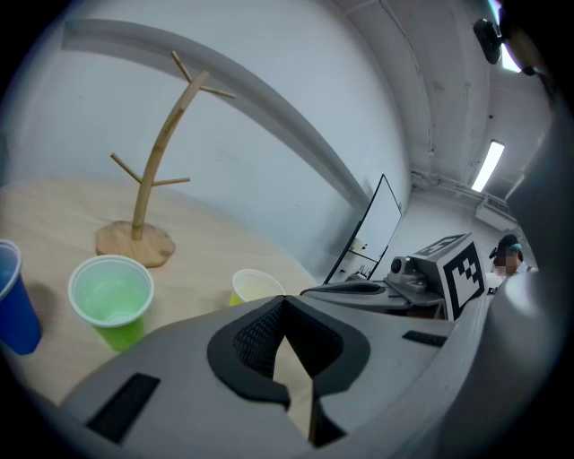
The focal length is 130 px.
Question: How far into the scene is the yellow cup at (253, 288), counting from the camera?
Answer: Approximately 19.4 centimetres.

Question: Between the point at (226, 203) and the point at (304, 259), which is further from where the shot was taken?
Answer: The point at (304, 259) lies farther out.

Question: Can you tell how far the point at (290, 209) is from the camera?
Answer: It's about 110.3 centimetres away.

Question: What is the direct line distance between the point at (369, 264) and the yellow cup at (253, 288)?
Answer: Looks like 306.7 centimetres.

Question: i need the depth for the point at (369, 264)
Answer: About 254.7 centimetres.

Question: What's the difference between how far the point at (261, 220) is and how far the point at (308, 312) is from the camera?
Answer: 92.1 centimetres, approximately.

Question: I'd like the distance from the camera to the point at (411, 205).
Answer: I'd estimate 290.0 centimetres.

